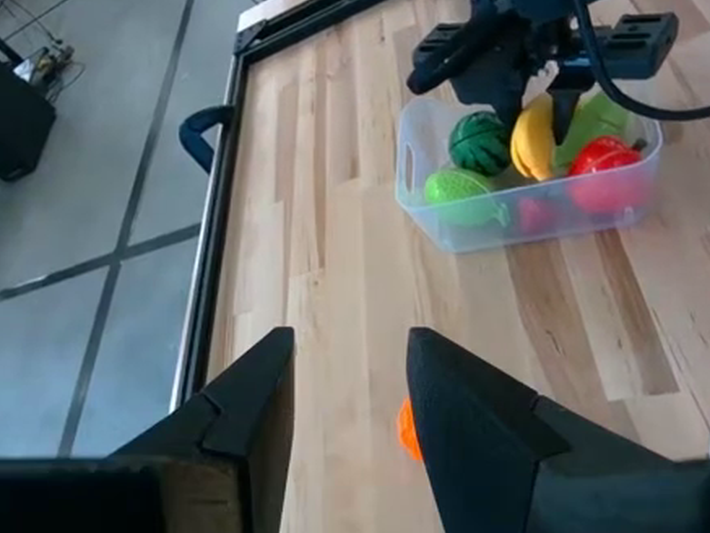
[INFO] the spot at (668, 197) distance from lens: 0.439m.
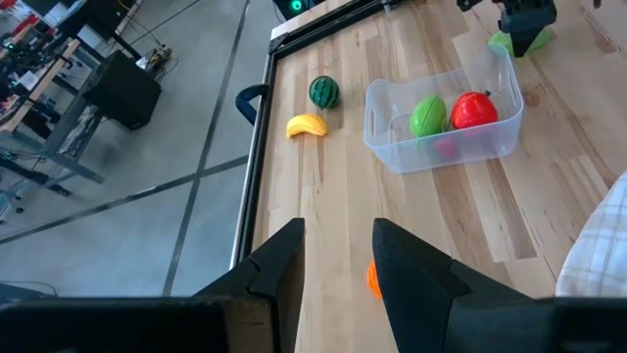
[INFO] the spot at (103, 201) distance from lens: 2.841m.
